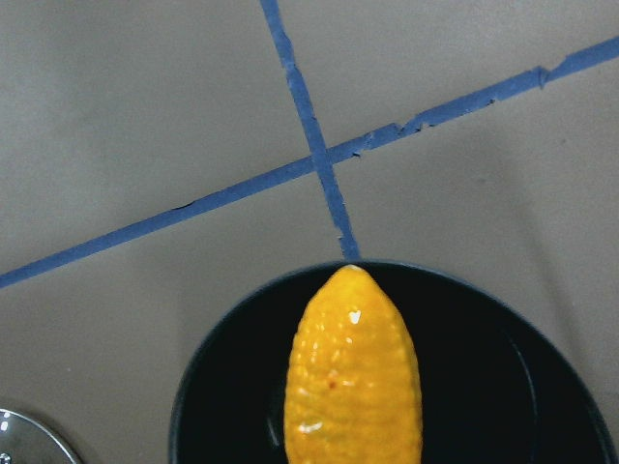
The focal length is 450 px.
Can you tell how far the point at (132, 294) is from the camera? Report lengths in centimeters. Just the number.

30.5

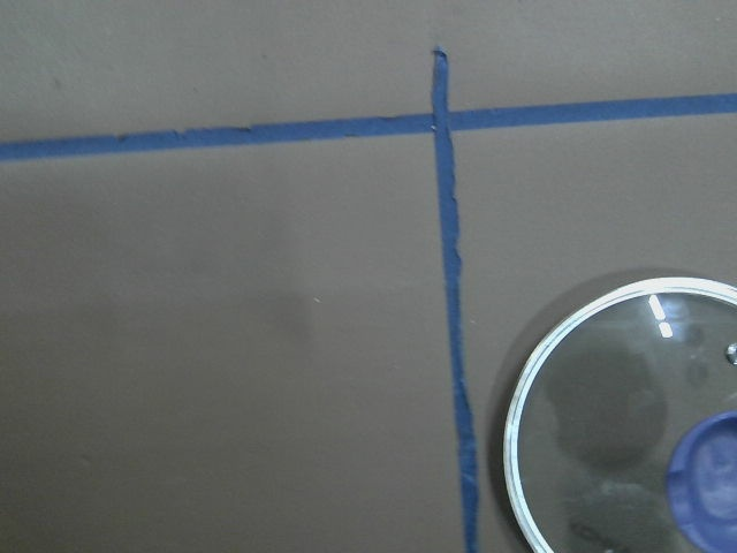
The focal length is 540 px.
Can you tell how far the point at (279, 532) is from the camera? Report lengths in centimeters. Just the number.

27.6

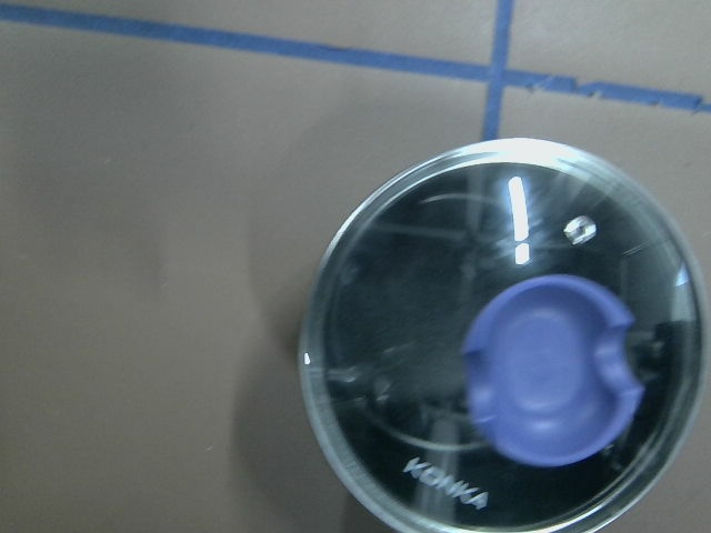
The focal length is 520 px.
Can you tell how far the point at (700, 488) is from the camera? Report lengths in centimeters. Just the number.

31.7

